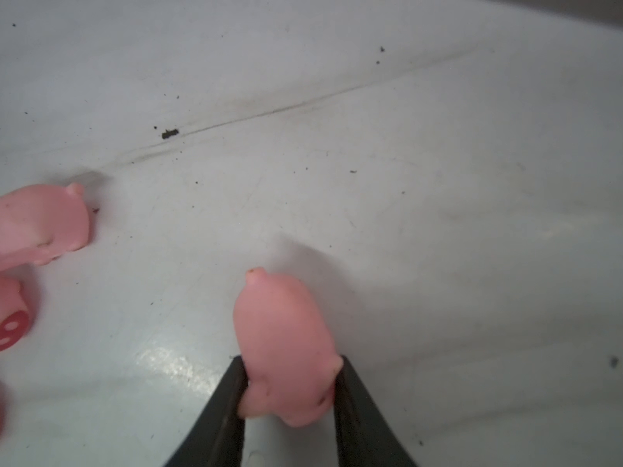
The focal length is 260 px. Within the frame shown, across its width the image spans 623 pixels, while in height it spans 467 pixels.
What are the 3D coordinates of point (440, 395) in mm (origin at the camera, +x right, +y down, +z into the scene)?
(45, 54, 101)

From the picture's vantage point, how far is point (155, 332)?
0.108m

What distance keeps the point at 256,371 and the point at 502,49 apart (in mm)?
150

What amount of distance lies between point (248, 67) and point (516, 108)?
0.114 meters

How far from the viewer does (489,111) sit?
0.110 m

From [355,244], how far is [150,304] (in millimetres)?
91

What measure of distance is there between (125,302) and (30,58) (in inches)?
5.52

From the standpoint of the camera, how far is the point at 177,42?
0.121m

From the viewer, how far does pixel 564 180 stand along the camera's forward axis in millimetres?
106

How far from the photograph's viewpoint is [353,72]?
11.4 cm

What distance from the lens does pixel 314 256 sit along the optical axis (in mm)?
108

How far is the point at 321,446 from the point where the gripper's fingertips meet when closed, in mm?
31

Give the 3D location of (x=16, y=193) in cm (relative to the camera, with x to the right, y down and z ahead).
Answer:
(-11.6, -1.5, 9.2)

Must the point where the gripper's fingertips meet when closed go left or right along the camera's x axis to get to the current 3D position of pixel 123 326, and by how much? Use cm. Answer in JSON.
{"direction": "left", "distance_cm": 7.2}

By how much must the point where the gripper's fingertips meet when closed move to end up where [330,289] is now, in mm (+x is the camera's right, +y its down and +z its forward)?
(17, -25, 10)

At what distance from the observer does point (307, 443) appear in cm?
10.2

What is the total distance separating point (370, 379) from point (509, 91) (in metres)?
0.119

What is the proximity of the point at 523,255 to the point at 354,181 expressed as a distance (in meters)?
0.066

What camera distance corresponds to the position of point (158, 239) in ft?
0.366

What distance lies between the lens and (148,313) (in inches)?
4.28

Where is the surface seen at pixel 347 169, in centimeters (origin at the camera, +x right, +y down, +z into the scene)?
(1.4, -2.5, 11.0)

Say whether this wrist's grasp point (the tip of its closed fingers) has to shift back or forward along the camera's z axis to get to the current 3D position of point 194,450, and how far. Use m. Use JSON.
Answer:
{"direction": "back", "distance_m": 0.039}
